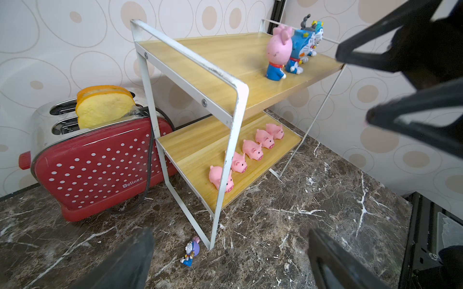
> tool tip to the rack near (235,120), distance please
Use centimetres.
7.8 cm
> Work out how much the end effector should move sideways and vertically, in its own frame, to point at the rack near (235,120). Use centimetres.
0.5 cm to the right, then 4.5 cm up
